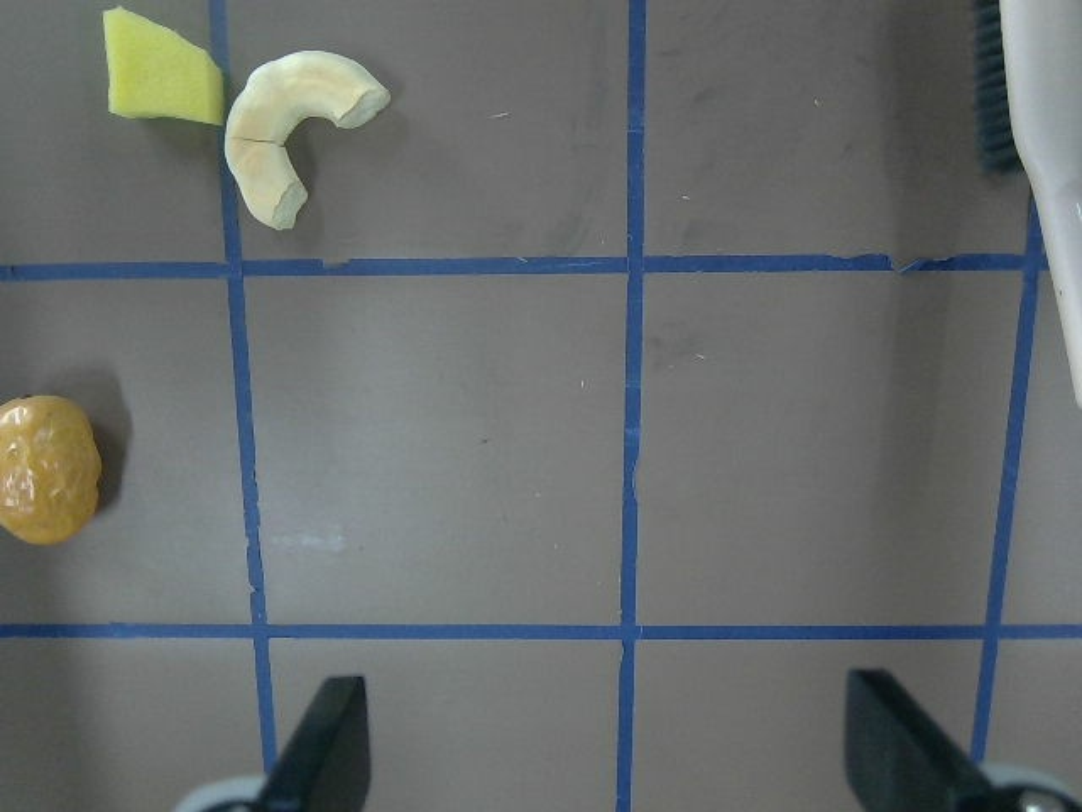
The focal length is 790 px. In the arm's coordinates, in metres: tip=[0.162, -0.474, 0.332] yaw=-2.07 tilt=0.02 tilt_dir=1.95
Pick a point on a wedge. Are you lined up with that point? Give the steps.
Wedge: at (161, 70)
Spot straight below the gripper: (575, 435)
Offset right in the picture ~ -0.228 m
Offset up in the picture ~ 0.219 m
Picture right, in the arm's axes = (cos(yaw), sin(yaw)) = (cos(-2.07), sin(-2.07)) = (-0.479, -0.878)
Picture up, in the arm's axes = (-sin(yaw), cos(yaw)) = (0.878, -0.479)
Move = offset right * picture right + offset up * picture up = -0.228 * (-0.479, -0.878) + 0.219 * (0.878, -0.479) = (0.301, 0.095) m
Goal = tip + move = (0.162, -0.474) + (0.301, 0.095) = (0.463, -0.379) m
Length of the move = sqrt(0.301**2 + 0.095**2) = 0.316 m
Lined up (within 0.02 m)? 0.316 >= 0.02, so no
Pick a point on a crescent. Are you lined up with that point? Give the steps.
Crescent: at (289, 119)
Spot straight below the gripper: (575, 435)
Offset right in the picture ~ -0.159 m
Offset up in the picture ~ 0.191 m
Picture right, in the arm's axes = (cos(yaw), sin(yaw)) = (cos(-2.07), sin(-2.07)) = (-0.479, -0.878)
Picture up, in the arm's axes = (-sin(yaw), cos(yaw)) = (0.878, -0.479)
Move = offset right * picture right + offset up * picture up = -0.159 * (-0.479, -0.878) + 0.191 * (0.878, -0.479) = (0.244, 0.048) m
Goal = tip + move = (0.162, -0.474) + (0.244, 0.048) = (0.406, -0.426) m
Length of the move = sqrt(0.244**2 + 0.048**2) = 0.249 m
Lined up (within 0.02 m)? 0.249 >= 0.02, so no
